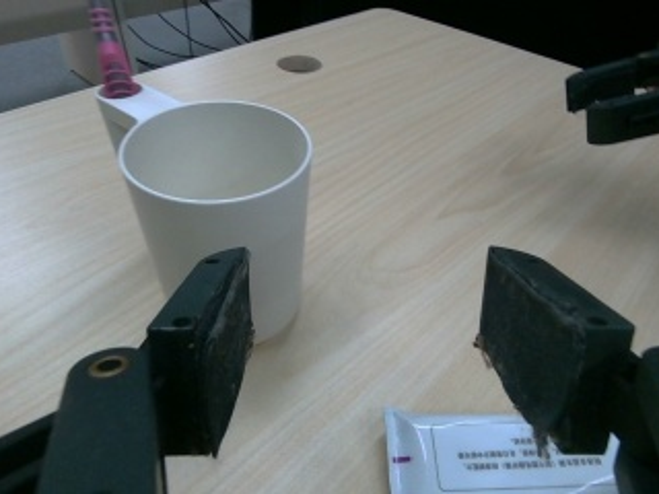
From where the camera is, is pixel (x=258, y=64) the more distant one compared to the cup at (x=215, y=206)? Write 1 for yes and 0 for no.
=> 1
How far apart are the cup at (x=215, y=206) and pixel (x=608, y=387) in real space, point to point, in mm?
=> 122
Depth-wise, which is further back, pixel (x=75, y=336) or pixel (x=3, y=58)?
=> pixel (x=3, y=58)
